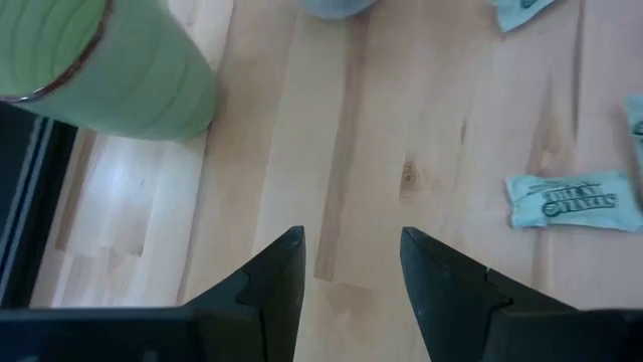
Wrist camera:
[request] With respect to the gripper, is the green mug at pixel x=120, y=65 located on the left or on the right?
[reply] left
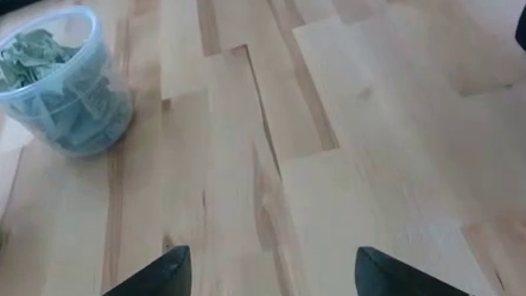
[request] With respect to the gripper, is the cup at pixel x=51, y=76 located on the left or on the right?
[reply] left
